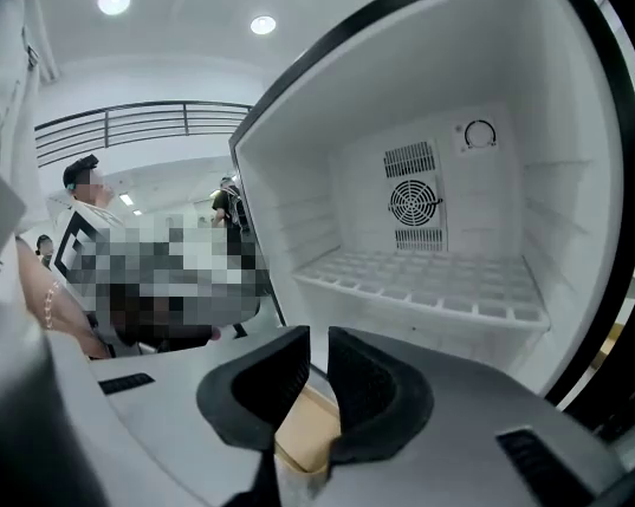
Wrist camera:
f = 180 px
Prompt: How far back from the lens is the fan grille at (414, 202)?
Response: 27.3 cm

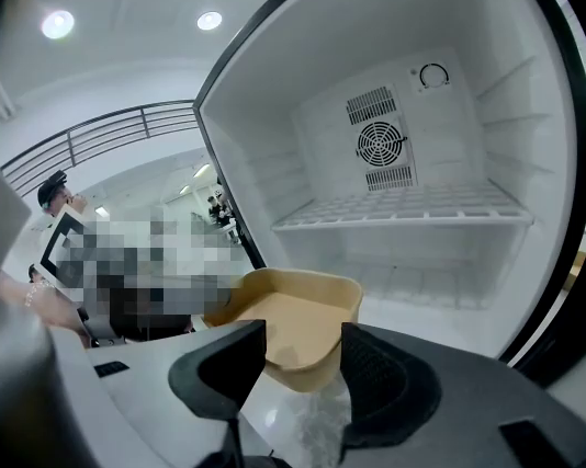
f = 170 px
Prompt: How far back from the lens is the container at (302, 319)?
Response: 14.1 cm

